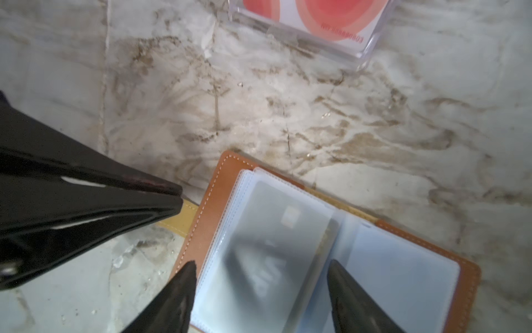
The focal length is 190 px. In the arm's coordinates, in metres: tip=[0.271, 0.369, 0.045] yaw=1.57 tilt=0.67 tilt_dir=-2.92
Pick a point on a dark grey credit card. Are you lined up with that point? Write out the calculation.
Dark grey credit card: pixel (267, 245)
Where the gripper would land, going straight down: (264, 261)
Error right in the picture ≈ 0.002 m
Error up in the picture ≈ 0.008 m
Picture right, in the arm's axes = (cos(yaw), sin(yaw)) = (cos(1.57), sin(1.57)) = (0.001, 1.000)
Picture up, in the arm's axes = (-sin(yaw), cos(yaw)) = (-1.000, 0.001)
Move = error right * picture right + error up * picture up = 0.002 * (0.001, 1.000) + 0.008 * (-1.000, 0.001) = (-0.008, 0.002) m
New position = tip + move = (0.271, 0.369) + (-0.008, 0.002) = (0.263, 0.371) m
Length of the move = sqrt((-0.008)^2 + 0.002^2) = 0.008 m
Lined up (within 0.02 m)? 0.008 < 0.02, so yes
